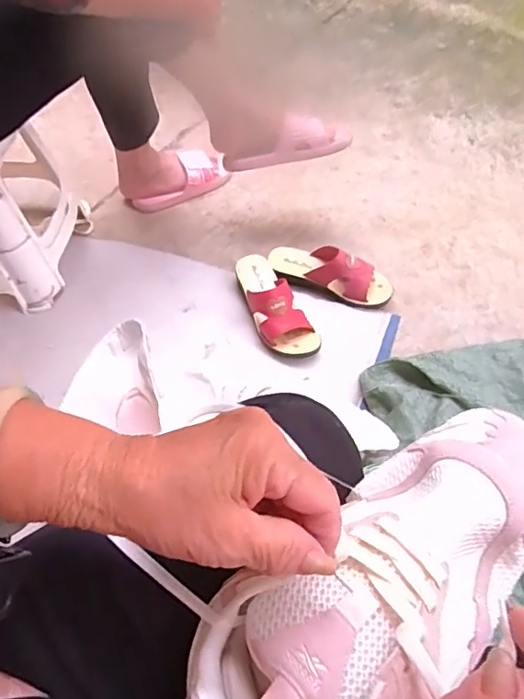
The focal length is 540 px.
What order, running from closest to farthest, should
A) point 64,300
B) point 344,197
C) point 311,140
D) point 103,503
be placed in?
point 103,503 → point 311,140 → point 64,300 → point 344,197

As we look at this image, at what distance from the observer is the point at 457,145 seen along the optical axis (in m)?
1.231

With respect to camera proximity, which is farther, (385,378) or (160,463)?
(385,378)

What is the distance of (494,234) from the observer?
1065 mm

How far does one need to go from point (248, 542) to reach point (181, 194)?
1.012 metres

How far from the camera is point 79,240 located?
41.82 inches

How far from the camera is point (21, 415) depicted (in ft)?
0.783

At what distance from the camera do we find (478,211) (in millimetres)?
1104

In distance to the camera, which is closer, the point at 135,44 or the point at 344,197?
the point at 135,44

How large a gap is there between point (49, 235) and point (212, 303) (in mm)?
325

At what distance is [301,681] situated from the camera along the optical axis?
25.8cm

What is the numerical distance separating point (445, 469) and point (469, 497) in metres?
0.020

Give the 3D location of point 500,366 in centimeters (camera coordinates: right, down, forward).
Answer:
(39.0, 2.8, 88.5)

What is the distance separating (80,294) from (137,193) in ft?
0.838

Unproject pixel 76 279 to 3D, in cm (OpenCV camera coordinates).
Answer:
(-34.7, -13.2, 101.4)

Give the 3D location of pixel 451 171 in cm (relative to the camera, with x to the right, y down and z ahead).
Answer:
(41.5, -38.9, 118.5)

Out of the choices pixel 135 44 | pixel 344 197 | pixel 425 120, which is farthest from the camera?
pixel 425 120

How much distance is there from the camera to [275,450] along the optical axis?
229mm

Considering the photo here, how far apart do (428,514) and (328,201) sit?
36.82 inches

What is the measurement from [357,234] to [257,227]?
0.651 ft

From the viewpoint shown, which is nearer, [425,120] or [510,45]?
[425,120]

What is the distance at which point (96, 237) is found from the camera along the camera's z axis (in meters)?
1.111

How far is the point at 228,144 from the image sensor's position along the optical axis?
37.75 inches
